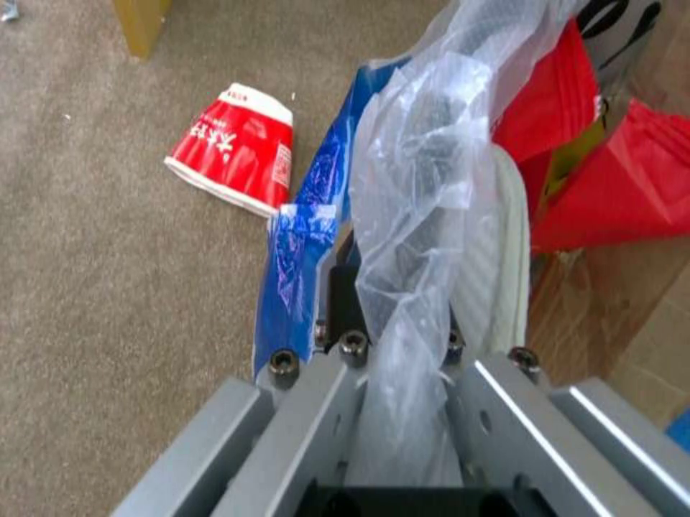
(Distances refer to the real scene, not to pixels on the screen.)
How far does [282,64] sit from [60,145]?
0.999ft

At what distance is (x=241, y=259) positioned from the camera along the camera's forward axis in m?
0.423

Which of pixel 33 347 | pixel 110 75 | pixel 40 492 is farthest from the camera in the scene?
pixel 110 75

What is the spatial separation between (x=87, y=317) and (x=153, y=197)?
12.6cm

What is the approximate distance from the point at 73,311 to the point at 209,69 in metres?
0.303

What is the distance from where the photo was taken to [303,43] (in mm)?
563

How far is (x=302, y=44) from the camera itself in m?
0.562

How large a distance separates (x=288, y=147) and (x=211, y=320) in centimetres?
18.5

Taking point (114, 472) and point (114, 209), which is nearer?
point (114, 472)

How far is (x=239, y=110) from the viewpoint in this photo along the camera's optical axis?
0.440 m

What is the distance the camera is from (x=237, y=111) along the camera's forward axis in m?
0.440

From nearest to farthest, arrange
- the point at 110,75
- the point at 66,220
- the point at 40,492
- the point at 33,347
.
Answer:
the point at 40,492 < the point at 33,347 < the point at 66,220 < the point at 110,75

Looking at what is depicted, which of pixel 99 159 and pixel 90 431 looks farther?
pixel 99 159

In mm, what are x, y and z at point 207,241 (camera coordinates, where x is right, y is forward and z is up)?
(-165, 423, 16)

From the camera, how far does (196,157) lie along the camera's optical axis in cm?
43.0

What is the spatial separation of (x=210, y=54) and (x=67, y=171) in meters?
0.227

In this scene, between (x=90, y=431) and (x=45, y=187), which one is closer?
(x=90, y=431)

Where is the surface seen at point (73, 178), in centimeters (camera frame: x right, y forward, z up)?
(-33.0, 42.4, 7.4)

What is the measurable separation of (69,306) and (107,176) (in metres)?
0.128

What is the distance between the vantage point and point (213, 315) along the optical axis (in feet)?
1.299

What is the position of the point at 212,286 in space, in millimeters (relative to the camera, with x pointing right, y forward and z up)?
(-153, 406, -23)

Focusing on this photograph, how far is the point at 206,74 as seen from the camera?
0.510 m

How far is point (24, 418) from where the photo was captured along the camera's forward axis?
337mm
